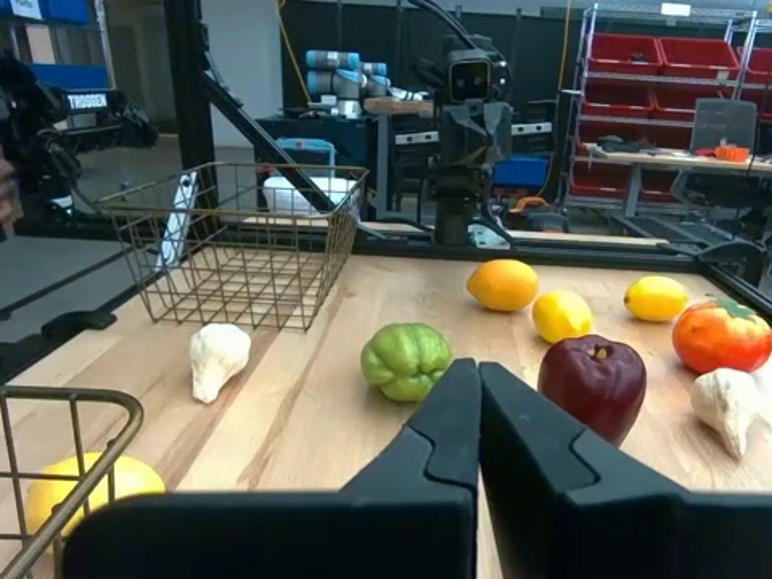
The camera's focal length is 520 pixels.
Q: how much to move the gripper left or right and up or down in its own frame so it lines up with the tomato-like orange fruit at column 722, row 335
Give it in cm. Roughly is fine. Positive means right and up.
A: (24, -14)
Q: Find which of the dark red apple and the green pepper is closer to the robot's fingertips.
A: dark red apple
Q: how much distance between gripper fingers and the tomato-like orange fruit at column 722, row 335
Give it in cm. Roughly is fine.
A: 42
